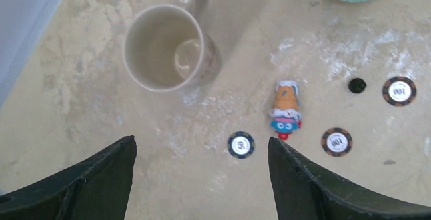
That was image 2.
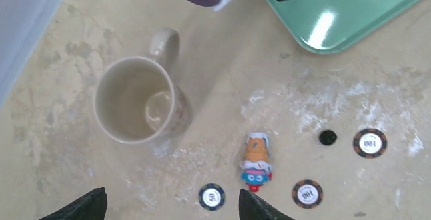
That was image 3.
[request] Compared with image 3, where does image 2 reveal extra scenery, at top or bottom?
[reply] bottom
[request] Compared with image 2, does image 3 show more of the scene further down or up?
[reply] up
